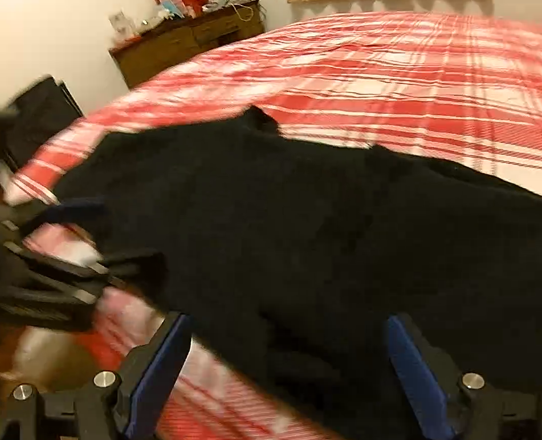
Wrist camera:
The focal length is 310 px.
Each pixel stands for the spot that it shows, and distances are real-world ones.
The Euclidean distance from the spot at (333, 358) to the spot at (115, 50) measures 2440 mm.
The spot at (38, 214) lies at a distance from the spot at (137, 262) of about 105 mm.
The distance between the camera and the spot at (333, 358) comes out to 120 mm.
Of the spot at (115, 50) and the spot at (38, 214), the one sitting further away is the spot at (115, 50).
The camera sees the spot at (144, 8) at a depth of 1970 mm.
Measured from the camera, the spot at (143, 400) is 64 mm away.
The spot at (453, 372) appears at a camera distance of 66 mm.
